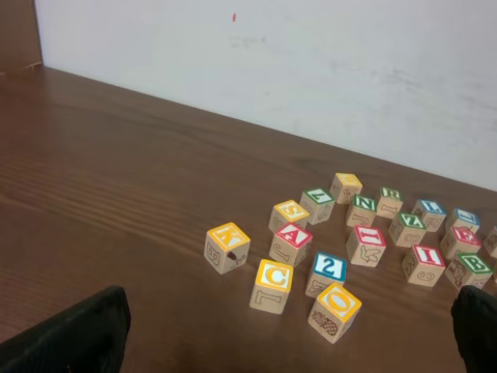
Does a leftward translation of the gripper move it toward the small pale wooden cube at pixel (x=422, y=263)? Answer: No
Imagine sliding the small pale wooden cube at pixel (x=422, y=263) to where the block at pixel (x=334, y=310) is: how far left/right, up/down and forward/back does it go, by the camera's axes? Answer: Left 4.0 inches, down 0.8 inches, back 3.0 inches
